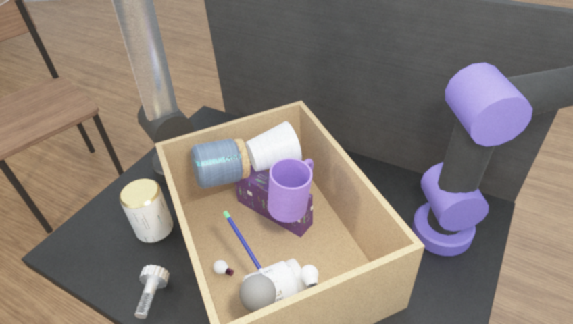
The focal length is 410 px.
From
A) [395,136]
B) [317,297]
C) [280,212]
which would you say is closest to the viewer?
[317,297]

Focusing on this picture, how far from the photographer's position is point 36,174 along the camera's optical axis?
2112mm

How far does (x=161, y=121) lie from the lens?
0.818 meters

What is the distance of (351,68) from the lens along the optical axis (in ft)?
3.095

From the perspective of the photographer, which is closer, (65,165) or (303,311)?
(303,311)

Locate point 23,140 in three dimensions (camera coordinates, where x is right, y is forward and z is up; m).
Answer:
(-1.001, 1.569, 0.084)

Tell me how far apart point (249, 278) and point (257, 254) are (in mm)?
160

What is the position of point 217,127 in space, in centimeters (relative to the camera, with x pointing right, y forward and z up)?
(-13.2, 79.1, 6.7)

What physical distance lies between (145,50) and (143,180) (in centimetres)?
23.9

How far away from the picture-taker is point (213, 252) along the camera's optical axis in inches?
30.64

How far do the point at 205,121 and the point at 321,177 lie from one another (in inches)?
15.82

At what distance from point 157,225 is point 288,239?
24.9 centimetres

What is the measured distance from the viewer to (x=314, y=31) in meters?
0.932

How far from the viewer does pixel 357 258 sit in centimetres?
75.2

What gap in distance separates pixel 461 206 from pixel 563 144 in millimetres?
1790

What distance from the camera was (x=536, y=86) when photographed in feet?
1.932

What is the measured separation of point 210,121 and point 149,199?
1.298ft

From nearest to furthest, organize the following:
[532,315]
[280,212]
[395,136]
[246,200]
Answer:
[280,212], [246,200], [395,136], [532,315]

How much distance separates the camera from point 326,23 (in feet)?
2.969

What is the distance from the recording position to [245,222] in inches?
32.61

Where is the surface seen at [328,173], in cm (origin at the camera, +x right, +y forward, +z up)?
(8.1, 80.1, -2.2)

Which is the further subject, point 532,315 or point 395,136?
point 532,315

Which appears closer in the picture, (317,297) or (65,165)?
(317,297)
